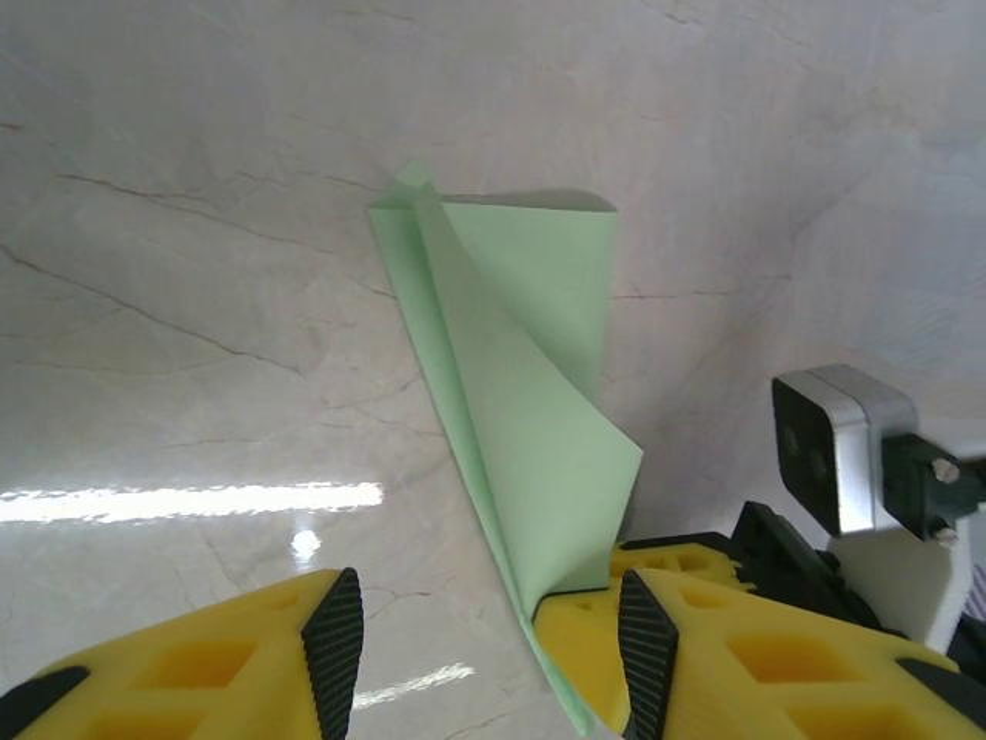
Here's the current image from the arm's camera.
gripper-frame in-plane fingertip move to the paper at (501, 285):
0.004 m to the right, 0.022 m up
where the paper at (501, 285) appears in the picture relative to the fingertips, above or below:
above
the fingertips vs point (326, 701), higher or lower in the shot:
higher
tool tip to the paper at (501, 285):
0.090 m
